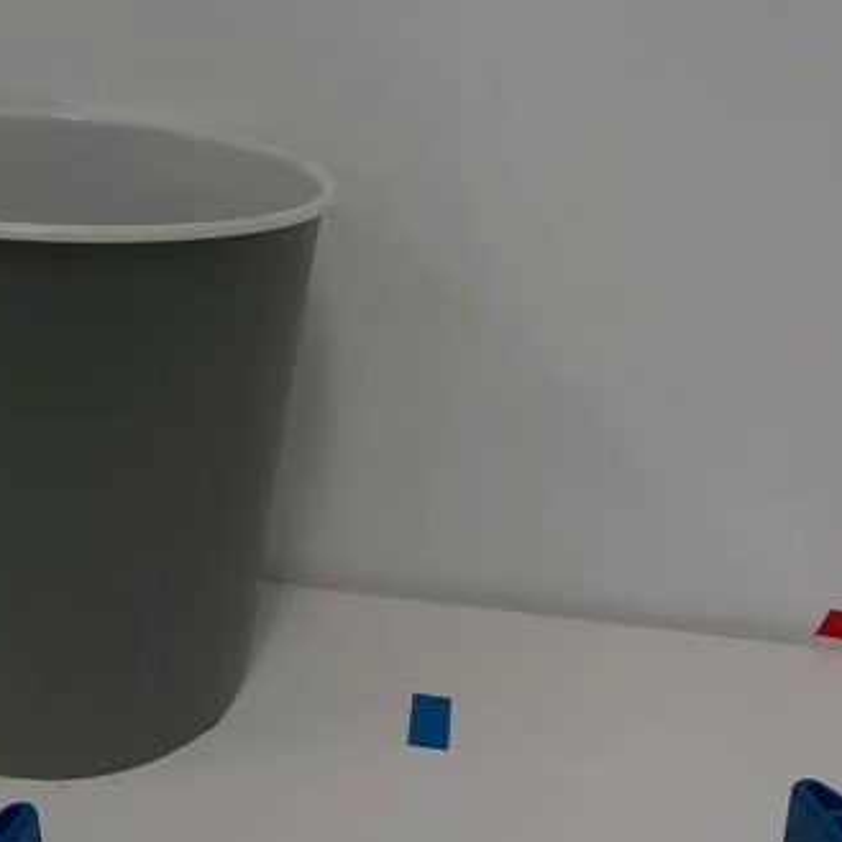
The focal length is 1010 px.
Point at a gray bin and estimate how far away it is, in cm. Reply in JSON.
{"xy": [49, 423], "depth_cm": 31.9}
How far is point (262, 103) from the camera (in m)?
0.44
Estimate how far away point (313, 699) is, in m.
0.47
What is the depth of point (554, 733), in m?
0.47
